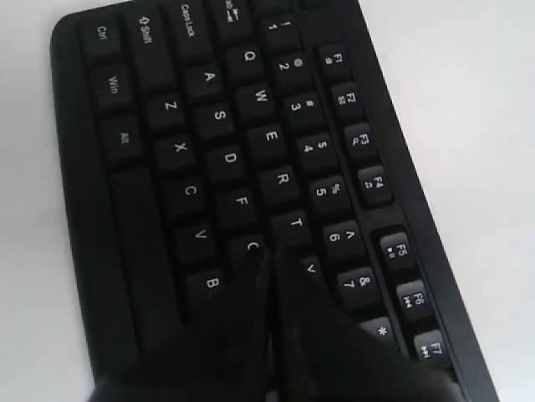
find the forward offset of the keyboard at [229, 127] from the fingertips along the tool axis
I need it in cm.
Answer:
It's 7.2 cm.
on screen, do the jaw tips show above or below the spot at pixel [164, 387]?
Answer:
The jaw tips appear above the spot at pixel [164, 387] in the photo.
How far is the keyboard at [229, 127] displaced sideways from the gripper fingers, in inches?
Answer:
About 0.7 in left, I think.
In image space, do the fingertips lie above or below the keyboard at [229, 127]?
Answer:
In the picture, the fingertips are below the keyboard at [229, 127].
